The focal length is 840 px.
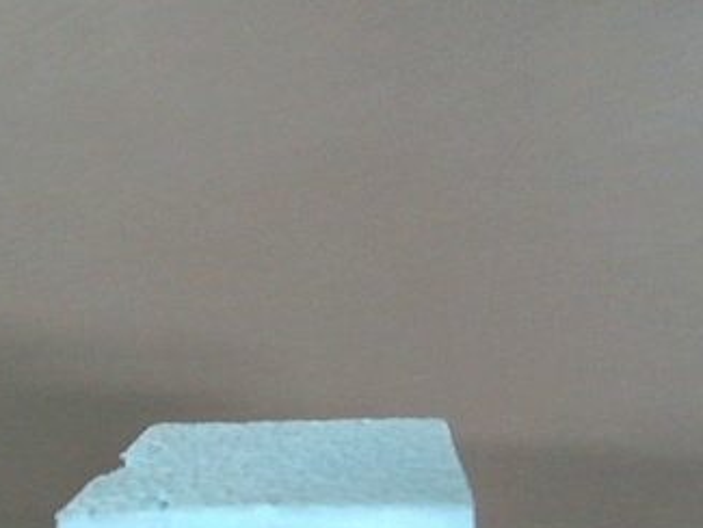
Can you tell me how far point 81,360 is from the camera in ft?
0.989

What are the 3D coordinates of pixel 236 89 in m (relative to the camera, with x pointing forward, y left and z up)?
(0.292, 0.039, 0.059)

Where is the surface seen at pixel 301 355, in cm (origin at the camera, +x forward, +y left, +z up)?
(29.8, 1.8, -3.3)

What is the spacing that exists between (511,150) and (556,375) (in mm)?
80

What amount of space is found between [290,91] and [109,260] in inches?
3.44

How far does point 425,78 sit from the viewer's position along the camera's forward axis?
0.289m

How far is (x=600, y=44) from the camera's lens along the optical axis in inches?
11.25

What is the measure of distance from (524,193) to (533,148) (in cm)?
1.5

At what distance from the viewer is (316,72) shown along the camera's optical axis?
29.0 cm

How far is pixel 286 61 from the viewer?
0.290 m

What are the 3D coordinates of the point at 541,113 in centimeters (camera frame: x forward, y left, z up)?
(28.8, -6.4, 5.0)

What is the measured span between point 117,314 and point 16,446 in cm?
6.5

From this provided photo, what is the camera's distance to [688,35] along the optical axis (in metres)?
0.285

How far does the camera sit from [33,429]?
304 mm

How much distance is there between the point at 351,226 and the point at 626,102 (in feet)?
0.331

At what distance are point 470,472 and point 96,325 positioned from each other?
0.477 feet

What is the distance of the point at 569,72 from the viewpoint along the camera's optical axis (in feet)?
0.941

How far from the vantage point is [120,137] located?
0.294m
